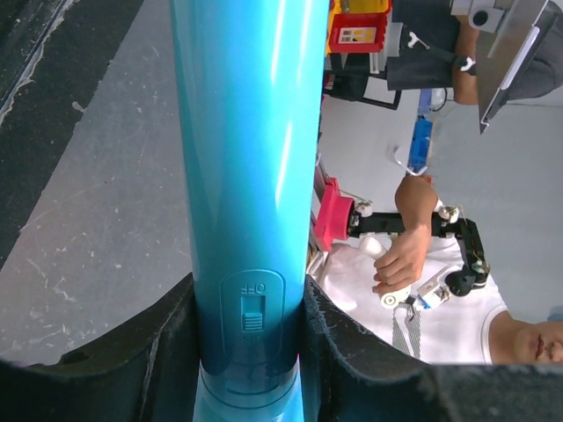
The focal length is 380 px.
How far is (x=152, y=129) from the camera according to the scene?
13.89 inches

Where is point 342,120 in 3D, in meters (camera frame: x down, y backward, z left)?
(-0.674, -2.821, -0.450)

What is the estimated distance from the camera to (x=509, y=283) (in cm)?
243.4

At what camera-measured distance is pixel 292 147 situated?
83 mm

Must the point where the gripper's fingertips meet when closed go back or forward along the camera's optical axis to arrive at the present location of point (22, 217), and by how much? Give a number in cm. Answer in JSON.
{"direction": "forward", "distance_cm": 9.7}

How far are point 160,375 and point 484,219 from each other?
9.622 ft

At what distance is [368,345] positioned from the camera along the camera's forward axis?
7.6 centimetres

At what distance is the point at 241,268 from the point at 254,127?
35 mm

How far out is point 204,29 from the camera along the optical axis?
72mm

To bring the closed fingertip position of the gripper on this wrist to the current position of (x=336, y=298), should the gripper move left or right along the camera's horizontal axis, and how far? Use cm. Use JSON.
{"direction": "right", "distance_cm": 15.6}

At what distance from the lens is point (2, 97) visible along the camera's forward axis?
0.223 meters

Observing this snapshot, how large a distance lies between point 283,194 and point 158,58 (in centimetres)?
31.2

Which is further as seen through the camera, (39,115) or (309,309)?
(39,115)

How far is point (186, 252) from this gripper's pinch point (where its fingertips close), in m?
0.314

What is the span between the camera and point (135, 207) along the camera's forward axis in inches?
13.65

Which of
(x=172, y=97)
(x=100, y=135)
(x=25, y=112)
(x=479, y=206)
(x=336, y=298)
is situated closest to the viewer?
(x=25, y=112)

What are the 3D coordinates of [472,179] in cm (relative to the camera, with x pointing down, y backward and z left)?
(-22.3, -273.5, -136.8)

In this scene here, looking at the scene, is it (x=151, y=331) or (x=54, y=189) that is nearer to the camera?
(x=151, y=331)

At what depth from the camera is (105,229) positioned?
12.45 inches

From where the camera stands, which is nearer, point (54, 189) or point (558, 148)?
point (54, 189)

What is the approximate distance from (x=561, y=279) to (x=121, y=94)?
285.7 cm

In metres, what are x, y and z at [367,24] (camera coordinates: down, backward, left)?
(-0.365, -0.743, -0.167)

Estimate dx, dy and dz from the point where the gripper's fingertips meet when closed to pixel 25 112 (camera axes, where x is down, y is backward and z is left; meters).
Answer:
(-0.089, -0.089, 0.152)

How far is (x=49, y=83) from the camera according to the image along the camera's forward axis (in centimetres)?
24.8

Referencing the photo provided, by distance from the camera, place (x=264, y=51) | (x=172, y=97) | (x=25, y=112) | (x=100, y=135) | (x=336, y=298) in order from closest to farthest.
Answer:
(x=264, y=51) < (x=25, y=112) < (x=100, y=135) < (x=172, y=97) < (x=336, y=298)

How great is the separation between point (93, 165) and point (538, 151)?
10.358 ft

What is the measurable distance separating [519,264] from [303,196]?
2850 mm
